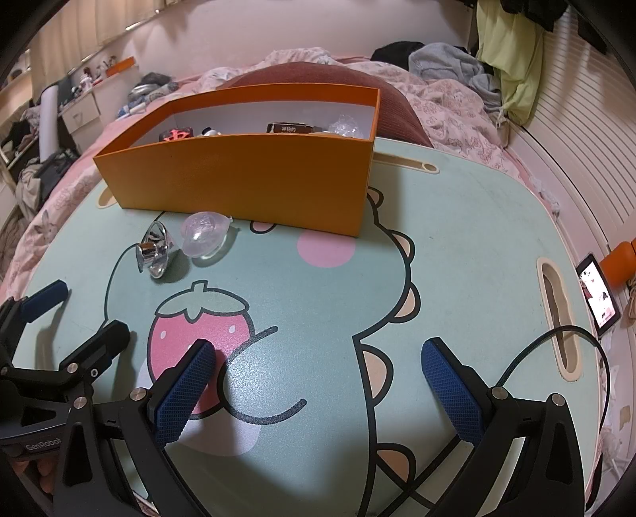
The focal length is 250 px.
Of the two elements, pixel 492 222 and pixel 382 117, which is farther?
pixel 382 117

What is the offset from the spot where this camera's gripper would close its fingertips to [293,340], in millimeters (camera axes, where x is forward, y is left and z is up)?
(-12, 13, 2)

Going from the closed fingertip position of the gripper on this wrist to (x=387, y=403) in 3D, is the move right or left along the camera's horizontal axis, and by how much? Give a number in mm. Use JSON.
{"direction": "right", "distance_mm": 31}

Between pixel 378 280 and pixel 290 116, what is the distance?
0.180 m

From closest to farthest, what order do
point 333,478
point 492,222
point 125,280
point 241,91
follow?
1. point 333,478
2. point 125,280
3. point 492,222
4. point 241,91

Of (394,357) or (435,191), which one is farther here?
(435,191)

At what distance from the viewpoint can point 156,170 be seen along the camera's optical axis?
0.441 ft

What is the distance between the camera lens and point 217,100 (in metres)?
0.197

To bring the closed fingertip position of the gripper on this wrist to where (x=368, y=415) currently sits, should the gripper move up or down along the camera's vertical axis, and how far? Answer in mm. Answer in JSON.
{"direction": "down", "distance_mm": 29}

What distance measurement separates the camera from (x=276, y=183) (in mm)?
130

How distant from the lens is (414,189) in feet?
0.610

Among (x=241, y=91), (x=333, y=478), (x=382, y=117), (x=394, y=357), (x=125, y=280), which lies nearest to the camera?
(x=333, y=478)

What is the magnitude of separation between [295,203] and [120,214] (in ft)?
0.619

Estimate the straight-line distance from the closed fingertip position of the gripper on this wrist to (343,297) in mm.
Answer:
26

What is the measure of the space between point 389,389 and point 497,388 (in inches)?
2.05

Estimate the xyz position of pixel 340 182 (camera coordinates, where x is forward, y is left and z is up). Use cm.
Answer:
(12.1, -1.2, 4.6)

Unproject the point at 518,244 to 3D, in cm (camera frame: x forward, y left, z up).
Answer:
(15.3, -16.8, 2.2)

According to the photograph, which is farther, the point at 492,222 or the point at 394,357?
the point at 492,222

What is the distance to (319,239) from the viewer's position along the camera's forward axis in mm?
154

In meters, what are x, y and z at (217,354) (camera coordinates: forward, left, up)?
(0.111, 0.050, -0.042)

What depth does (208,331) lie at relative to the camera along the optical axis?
0.389 feet

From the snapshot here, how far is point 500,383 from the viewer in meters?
0.096

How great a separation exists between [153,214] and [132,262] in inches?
2.10

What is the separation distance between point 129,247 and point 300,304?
0.495 ft

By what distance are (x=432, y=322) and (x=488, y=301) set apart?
0.047m

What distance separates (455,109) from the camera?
20.34 inches

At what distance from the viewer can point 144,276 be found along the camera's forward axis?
0.139 meters
